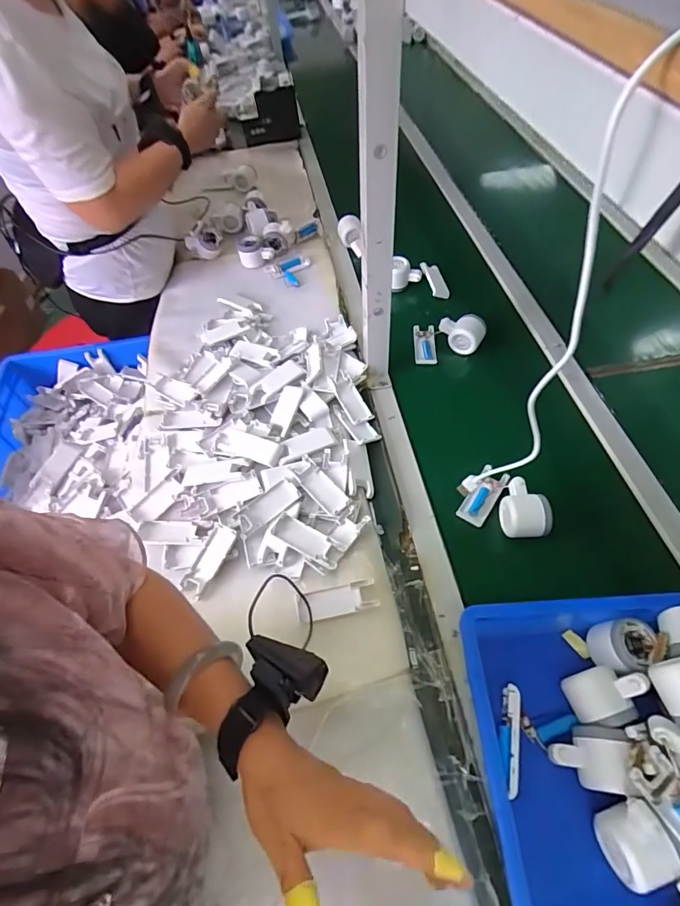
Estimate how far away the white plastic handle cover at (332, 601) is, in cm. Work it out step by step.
Endpoints: (298, 619), (378, 599)
Physical span ≈ 10.6 cm
Apparent span = sqrt((378 - 298)^2 + (619 - 599)^2) = 82 px
Focal length ≈ 440 px
Depth = focal length * physical span / apparent span = 440 * 10.6 / 82 = 56.9 cm
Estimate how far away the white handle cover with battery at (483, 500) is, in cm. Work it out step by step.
Endpoints: (506, 473), (473, 526)
Physical span ≈ 9.4 cm
Apparent span = sqrt((506 - 473)^2 + (526 - 473)^2) = 62 px
Depth = focal length * physical span / apparent span = 440 * 9.4 / 62 = 66.7 cm
